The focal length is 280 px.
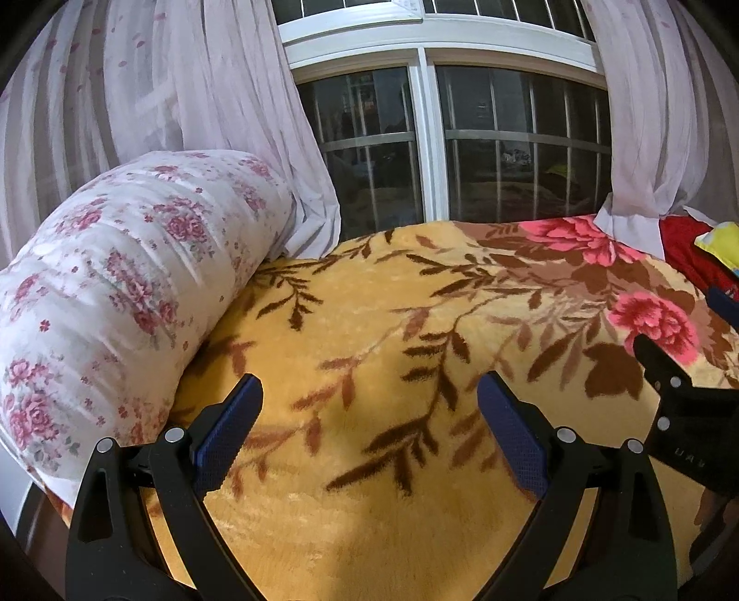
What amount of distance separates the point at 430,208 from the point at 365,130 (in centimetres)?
26.4

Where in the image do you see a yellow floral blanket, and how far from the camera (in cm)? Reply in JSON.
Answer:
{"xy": [370, 333], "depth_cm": 35.0}

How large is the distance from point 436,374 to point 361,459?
0.117m

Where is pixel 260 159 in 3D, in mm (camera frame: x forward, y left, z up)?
(517, 236, 296)

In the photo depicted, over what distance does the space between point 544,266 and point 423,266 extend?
22.2cm

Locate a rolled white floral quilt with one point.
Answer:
(116, 287)

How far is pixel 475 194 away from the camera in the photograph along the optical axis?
66.3 cm

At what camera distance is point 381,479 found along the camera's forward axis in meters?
0.190

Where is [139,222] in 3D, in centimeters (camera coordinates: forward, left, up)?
(21.7, 24.5, 8.2)

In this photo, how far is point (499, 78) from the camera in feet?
1.582

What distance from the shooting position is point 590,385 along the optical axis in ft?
0.757

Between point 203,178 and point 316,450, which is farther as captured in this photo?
point 203,178

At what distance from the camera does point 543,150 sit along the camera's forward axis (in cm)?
56.4

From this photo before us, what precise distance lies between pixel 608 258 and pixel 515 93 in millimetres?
449

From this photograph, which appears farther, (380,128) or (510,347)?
(380,128)

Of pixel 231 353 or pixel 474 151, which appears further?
pixel 474 151

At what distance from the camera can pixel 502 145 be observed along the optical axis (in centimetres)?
58.1

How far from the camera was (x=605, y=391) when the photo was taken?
0.219 metres

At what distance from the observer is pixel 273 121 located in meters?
0.460
